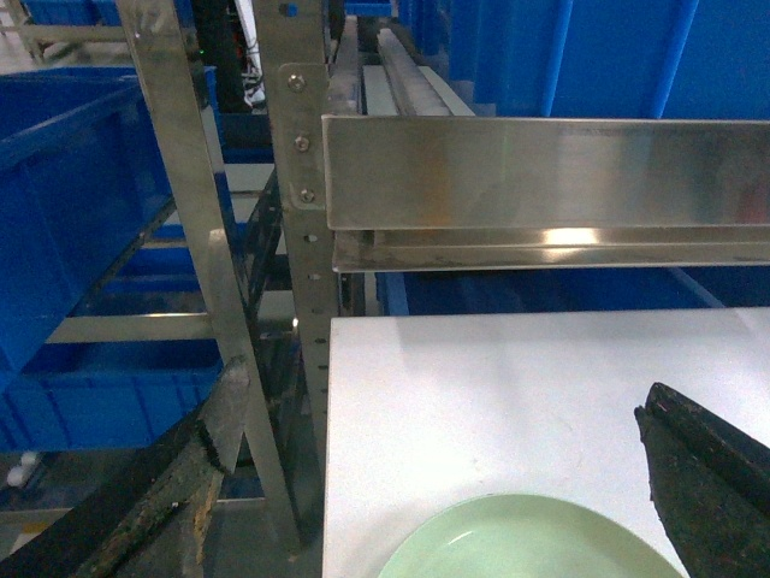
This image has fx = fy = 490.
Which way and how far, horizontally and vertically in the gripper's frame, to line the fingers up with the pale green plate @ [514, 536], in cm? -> right 6cm, down 18cm
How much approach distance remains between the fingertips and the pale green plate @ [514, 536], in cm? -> approx. 9cm
